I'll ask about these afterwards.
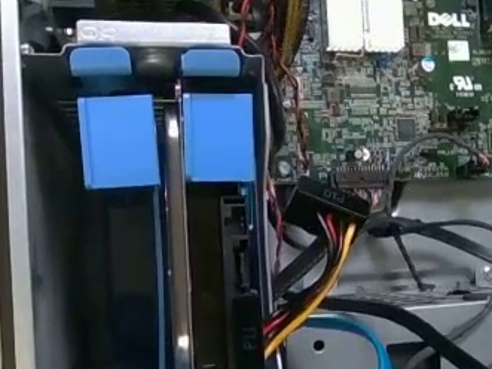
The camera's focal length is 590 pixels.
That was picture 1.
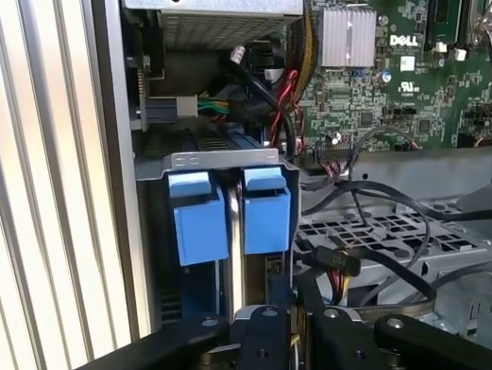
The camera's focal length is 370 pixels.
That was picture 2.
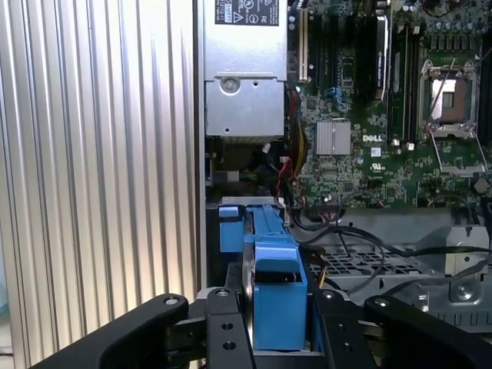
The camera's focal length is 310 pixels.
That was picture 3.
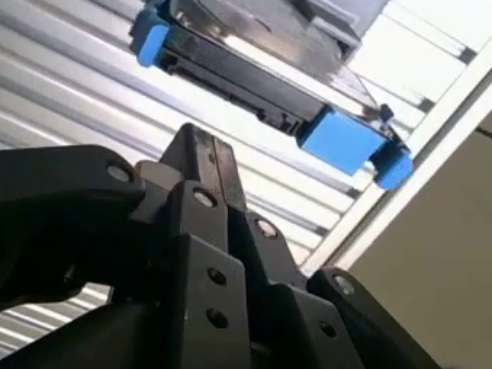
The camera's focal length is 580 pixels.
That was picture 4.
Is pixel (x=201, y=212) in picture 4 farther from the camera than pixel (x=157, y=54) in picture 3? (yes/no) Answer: no
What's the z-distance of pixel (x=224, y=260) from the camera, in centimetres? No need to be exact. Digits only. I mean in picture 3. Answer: 27
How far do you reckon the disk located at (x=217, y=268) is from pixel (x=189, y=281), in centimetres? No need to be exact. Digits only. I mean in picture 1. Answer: 1
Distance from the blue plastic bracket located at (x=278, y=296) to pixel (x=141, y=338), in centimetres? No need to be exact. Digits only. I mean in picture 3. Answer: 5
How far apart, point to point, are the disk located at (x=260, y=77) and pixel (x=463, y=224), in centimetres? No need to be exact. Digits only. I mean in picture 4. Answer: 140
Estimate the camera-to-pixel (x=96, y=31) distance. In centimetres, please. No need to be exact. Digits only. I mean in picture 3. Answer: 39
